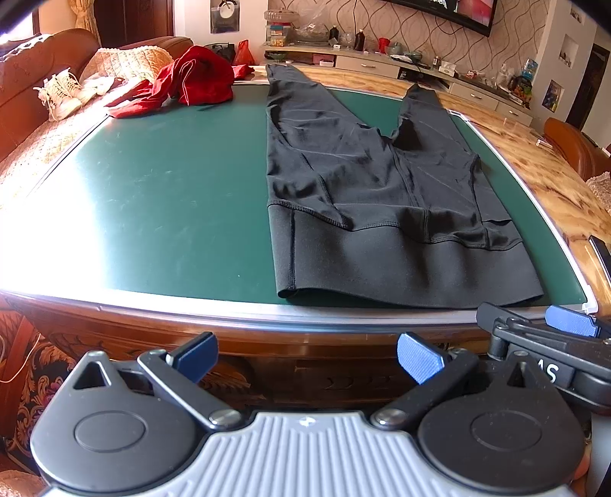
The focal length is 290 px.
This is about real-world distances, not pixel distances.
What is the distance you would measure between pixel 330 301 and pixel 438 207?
193mm

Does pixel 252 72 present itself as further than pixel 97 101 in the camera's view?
No

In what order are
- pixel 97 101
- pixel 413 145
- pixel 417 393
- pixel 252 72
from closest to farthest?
1. pixel 417 393
2. pixel 413 145
3. pixel 252 72
4. pixel 97 101

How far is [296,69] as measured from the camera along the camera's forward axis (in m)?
0.725

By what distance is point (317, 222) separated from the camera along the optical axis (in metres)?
0.259

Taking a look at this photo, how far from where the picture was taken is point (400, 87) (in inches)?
28.48

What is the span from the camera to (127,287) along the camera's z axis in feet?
0.696

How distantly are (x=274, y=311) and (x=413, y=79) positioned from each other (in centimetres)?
229.0

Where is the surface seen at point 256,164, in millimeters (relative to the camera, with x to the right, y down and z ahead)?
(-65, -124, 335)

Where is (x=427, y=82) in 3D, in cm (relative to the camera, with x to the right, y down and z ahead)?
(95.3, -144.8, 177.9)

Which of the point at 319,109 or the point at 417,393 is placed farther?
the point at 319,109

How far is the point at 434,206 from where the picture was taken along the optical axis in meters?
0.314

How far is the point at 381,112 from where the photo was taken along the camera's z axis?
1.649 ft

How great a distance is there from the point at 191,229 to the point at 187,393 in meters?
0.221

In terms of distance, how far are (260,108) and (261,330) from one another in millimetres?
423

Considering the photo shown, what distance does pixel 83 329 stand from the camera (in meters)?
0.214

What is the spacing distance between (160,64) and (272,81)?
0.967m

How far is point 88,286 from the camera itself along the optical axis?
0.206 meters

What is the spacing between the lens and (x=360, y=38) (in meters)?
1.633

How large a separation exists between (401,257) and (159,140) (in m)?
0.391

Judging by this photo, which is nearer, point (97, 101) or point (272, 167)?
point (272, 167)

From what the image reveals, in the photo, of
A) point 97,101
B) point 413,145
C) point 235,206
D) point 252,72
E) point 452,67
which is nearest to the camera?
point 235,206

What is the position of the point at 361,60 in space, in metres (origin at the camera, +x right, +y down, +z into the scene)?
(0.387, -1.484, 1.649)
